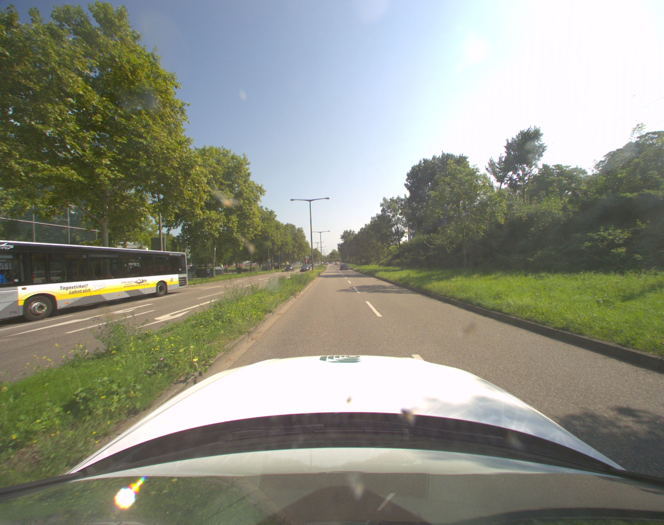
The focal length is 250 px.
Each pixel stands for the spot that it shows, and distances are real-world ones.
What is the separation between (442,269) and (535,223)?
7.96 metres

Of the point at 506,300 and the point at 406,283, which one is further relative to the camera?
the point at 406,283

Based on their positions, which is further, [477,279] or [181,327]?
[477,279]

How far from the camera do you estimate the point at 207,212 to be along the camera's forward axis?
24.4 m

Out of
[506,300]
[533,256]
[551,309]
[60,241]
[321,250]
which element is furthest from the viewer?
[321,250]

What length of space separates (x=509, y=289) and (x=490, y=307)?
2540 mm

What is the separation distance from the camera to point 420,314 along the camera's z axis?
7386 mm

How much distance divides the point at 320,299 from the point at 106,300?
9517 mm

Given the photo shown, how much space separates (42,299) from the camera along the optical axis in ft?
28.4

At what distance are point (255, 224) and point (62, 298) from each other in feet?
66.5

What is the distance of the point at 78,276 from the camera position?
424 inches

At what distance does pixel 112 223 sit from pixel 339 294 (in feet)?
51.3

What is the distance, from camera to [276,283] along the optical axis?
552 inches

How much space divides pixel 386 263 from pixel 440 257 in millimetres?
25624

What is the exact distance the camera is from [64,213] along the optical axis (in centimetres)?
1799

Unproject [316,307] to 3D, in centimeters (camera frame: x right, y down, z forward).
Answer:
(-72, 162, 874)

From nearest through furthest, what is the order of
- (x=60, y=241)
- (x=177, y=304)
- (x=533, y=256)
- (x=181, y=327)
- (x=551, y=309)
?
(x=181, y=327), (x=551, y=309), (x=177, y=304), (x=533, y=256), (x=60, y=241)

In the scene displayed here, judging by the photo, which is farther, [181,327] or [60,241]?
[60,241]

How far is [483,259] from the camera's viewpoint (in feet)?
62.7

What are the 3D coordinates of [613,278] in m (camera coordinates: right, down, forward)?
(9.46, 0.57, 8.48)

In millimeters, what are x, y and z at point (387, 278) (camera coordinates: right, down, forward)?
(4181, 1408, 20426)

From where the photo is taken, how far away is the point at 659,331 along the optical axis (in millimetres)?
4018

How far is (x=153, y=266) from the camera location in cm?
1628
